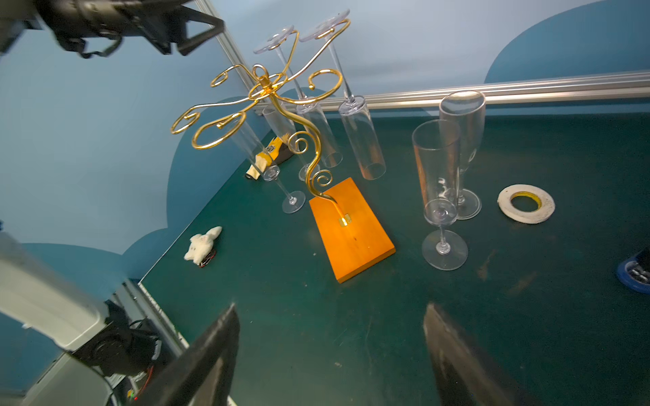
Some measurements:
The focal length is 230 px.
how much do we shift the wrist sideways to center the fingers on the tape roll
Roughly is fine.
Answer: The arm's lateral step to align the jaws with the tape roll is 13 inches to the right.
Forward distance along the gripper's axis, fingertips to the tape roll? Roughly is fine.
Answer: The remaining forward travel before the fingers are even with the tape roll is 9 inches.
